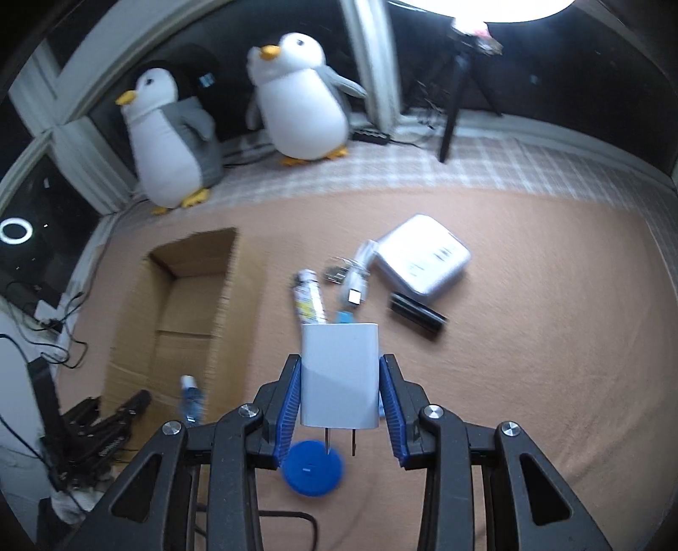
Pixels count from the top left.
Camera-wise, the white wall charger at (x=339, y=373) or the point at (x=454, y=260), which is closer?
the white wall charger at (x=339, y=373)
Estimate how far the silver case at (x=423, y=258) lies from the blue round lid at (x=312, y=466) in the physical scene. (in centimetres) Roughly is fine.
20 centimetres
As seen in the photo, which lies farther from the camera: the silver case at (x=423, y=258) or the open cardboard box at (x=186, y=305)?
the open cardboard box
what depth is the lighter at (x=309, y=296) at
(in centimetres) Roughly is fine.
24 centimetres
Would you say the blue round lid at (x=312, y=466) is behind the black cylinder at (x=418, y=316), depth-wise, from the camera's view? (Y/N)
N
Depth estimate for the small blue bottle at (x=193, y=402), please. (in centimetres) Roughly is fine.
21 centimetres
